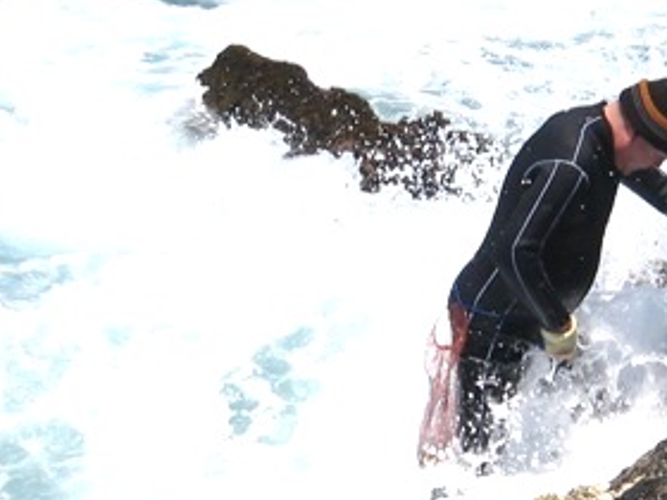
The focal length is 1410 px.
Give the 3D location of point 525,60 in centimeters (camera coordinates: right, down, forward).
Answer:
(177, -174, 1300)

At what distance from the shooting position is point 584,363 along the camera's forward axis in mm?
6128

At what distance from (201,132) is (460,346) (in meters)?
5.44

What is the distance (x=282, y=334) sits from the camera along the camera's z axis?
840cm

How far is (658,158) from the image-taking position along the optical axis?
560 centimetres

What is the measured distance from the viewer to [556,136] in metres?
5.69

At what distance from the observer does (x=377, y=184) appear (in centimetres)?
1016

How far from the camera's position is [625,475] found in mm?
4426

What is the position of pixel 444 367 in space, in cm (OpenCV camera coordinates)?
(52, 55, 651)

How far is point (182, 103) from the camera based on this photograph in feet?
39.4

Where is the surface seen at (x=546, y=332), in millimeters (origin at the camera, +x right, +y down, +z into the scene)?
(883, 341, 5787)

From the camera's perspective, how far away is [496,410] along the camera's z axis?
633 cm

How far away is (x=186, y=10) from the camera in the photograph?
15.1 metres
